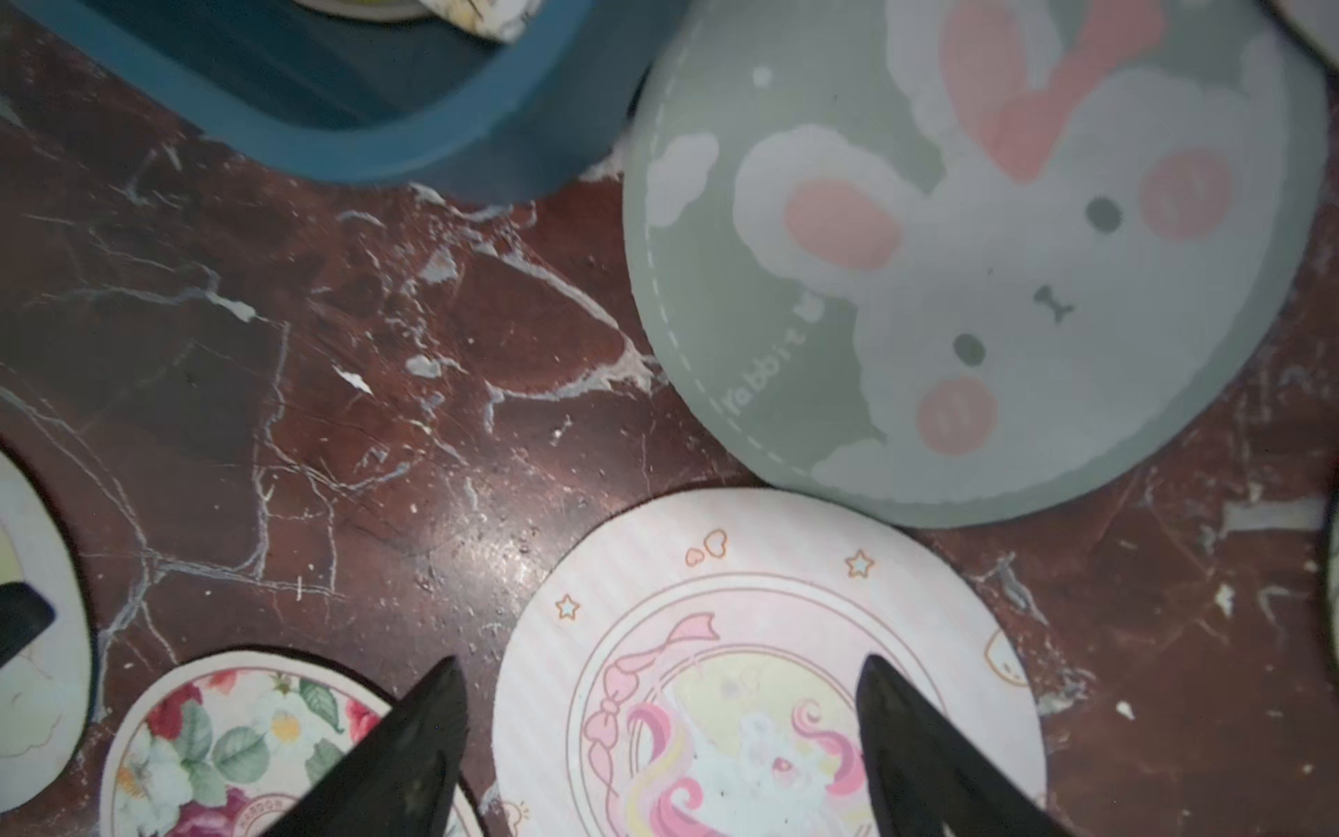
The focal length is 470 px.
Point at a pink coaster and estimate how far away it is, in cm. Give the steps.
Position in the image: (759, 579)
Opposite edges: (502, 662), (1021, 662)
Span in pixels = 1021 − 502 = 519 px
Real span ≈ 16.8 cm
Depth = focal length × real span ÷ span in pixels = 470 × 16.8 ÷ 519 = 15.2 cm
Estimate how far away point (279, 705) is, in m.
0.18
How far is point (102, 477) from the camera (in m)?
0.19
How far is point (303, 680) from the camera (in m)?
0.18
